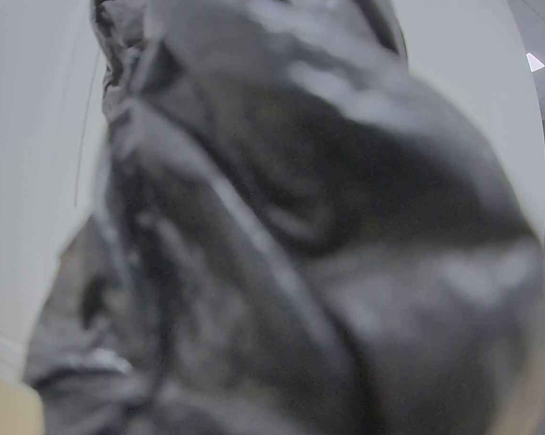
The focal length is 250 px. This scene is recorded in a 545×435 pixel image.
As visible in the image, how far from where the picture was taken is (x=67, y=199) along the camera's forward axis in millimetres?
293

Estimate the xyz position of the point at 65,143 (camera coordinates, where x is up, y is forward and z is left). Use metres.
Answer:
(0.115, 0.285, 0.321)

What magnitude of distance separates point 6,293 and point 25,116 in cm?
33.8

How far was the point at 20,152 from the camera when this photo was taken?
26.5 cm

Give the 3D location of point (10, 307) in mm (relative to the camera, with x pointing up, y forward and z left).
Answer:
(-191, 278, 465)

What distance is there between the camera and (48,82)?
0.870 ft

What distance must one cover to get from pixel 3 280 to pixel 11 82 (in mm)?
387

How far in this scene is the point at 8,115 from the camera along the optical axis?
9.83 inches

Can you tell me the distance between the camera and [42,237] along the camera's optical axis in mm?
287

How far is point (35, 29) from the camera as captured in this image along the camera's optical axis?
0.24 m

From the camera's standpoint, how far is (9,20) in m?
0.22

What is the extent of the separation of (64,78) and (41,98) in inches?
2.25

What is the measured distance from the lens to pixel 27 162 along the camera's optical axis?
0.27 metres

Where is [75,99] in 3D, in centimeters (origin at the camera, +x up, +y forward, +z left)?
(18.9, 28.2, 30.7)

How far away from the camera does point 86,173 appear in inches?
11.80
